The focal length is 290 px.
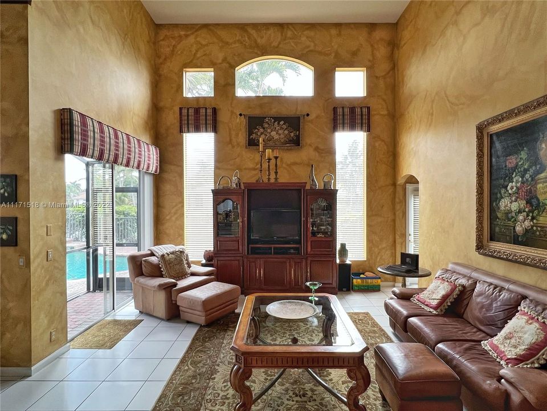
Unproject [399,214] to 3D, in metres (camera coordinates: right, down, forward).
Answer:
(2.51, 0.19, 5.68)

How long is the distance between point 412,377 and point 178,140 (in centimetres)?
543

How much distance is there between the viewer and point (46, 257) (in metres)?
2.98

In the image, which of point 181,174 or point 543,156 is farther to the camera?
point 181,174

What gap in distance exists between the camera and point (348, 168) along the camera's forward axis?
19.1 feet

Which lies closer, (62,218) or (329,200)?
(62,218)

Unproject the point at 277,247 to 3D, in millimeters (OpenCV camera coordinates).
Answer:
(78, 760, 5191)

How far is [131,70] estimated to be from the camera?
4.84 meters

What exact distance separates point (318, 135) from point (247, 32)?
2489 millimetres

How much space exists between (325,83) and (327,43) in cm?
78

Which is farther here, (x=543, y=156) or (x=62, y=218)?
(x=62, y=218)

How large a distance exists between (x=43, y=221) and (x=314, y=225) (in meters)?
3.81

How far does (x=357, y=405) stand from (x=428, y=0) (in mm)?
5436

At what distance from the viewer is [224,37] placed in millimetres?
5719

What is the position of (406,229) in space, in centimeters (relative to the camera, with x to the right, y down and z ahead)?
(264, 48, 567)

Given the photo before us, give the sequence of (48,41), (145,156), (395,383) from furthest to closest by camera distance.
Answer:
(145,156), (48,41), (395,383)

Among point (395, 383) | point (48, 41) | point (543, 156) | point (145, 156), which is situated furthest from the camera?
point (145, 156)

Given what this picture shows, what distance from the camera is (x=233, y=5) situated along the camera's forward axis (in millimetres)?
5195

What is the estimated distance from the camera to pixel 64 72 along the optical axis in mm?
3258

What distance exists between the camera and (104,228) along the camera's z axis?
13.7 feet

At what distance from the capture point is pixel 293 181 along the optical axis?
18.8 feet

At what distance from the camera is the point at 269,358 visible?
84.4 inches

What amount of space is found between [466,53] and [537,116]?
4.66ft
